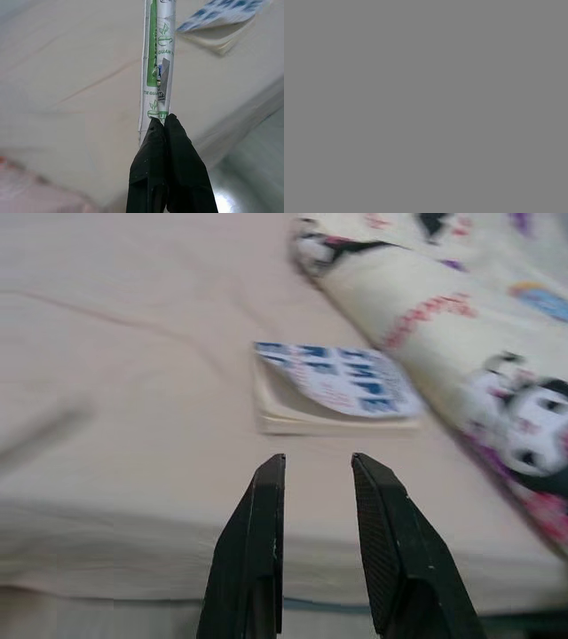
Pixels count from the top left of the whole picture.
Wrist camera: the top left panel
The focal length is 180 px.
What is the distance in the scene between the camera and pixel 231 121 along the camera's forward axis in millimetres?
359

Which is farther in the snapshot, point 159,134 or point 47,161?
point 47,161

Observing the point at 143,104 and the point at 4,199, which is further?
the point at 4,199

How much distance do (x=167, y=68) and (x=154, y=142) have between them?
0.196 feet

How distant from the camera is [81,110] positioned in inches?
16.47

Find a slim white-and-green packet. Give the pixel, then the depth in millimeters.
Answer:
(159, 67), 121 millimeters

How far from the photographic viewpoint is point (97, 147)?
0.364 meters

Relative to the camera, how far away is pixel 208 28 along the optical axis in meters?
0.431

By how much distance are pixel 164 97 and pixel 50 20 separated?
2.835 ft

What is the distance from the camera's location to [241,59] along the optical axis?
15.58 inches

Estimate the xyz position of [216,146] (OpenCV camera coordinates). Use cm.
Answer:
(15.4, 8.6, 38.5)

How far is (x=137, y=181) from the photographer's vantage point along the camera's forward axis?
0.063 meters

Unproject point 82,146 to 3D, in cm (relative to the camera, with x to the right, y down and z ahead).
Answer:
(-12.7, 8.3, 37.2)

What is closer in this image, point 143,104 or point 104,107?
point 143,104

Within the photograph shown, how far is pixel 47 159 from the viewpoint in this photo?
1.212 feet

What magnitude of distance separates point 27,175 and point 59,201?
0.248 ft

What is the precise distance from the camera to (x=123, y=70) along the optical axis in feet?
1.480
